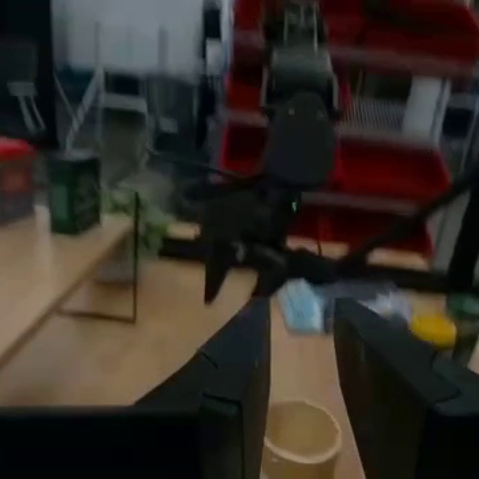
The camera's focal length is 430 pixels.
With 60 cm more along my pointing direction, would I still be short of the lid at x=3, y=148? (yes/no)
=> No.
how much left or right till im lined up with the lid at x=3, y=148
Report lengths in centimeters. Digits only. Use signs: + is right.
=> -27.6
